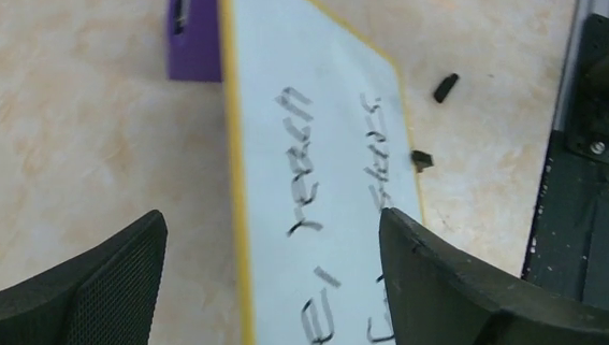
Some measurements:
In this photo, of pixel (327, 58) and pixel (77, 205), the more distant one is pixel (77, 205).
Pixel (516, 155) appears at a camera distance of 555 mm.
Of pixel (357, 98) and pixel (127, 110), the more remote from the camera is pixel (127, 110).
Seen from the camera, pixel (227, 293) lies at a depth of 462 mm.
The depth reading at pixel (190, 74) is 500 mm.
